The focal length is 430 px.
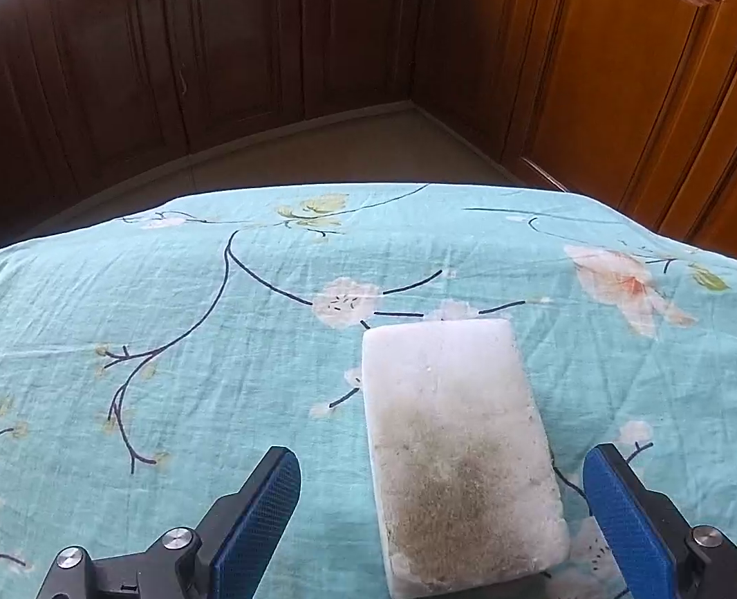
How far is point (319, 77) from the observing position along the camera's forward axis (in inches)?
41.66

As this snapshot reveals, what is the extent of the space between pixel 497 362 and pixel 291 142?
3.901 feet

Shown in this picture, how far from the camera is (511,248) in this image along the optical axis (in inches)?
7.37

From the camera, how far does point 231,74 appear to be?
3.120ft

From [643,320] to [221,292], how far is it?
177 mm

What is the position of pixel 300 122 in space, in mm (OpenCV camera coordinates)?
(-202, -492, 1138)

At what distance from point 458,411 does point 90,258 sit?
200 mm

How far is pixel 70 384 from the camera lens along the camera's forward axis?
146 millimetres

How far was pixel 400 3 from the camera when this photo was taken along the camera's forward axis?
97.0 centimetres

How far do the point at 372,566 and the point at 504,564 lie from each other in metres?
0.04

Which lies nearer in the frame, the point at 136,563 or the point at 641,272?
the point at 136,563

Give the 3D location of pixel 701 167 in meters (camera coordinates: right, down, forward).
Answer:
(0.529, -0.233, 0.536)

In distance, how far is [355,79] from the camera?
3.616 feet

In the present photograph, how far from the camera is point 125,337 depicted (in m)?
0.16

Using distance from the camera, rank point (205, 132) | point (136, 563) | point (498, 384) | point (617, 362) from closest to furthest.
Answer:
point (136, 563)
point (498, 384)
point (617, 362)
point (205, 132)

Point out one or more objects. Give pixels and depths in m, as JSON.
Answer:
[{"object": "turquoise floral tablecloth", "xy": [89, 347], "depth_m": 0.158}, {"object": "dirty white sponge", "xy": [455, 450], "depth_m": 0.096}]

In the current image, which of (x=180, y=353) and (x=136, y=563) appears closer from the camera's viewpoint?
(x=136, y=563)

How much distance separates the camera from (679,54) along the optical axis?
482 millimetres
